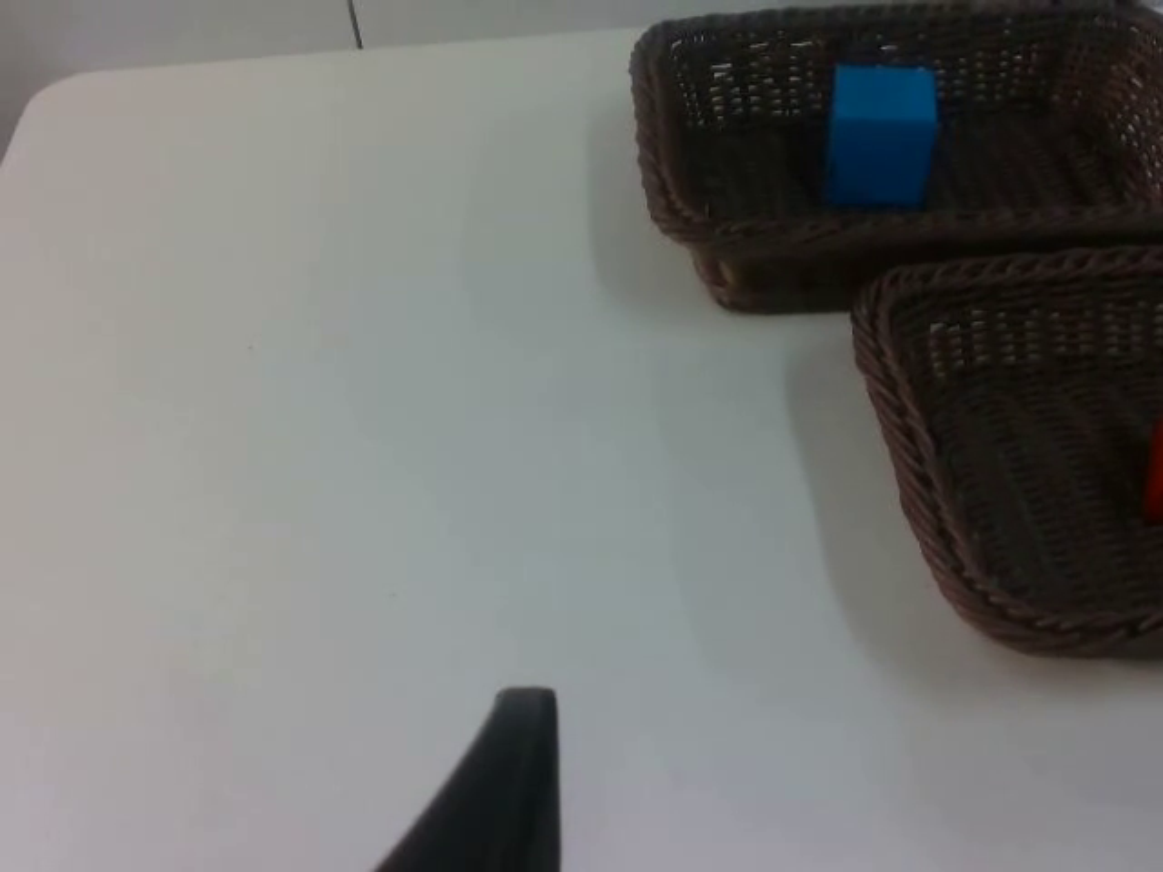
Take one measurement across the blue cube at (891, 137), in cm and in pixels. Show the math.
True size ~ 5.1 cm
Edge pixels: (829, 133), (934, 140)
Size in pixels = sqrt((934 - 829)**2 + (140 - 133)**2) = 105 px
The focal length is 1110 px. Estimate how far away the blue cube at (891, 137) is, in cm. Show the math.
Distance from the camera = focal length * true size / size in pixels = 1110 * 5.1 / 105 = 53.9 cm
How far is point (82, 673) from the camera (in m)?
0.446
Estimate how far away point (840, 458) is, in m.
0.502
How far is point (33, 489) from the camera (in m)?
0.507
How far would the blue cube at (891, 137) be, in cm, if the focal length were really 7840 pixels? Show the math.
Distance from the camera = focal length * true size / size in pixels = 7840 * 5.1 / 105 = 380.8 cm
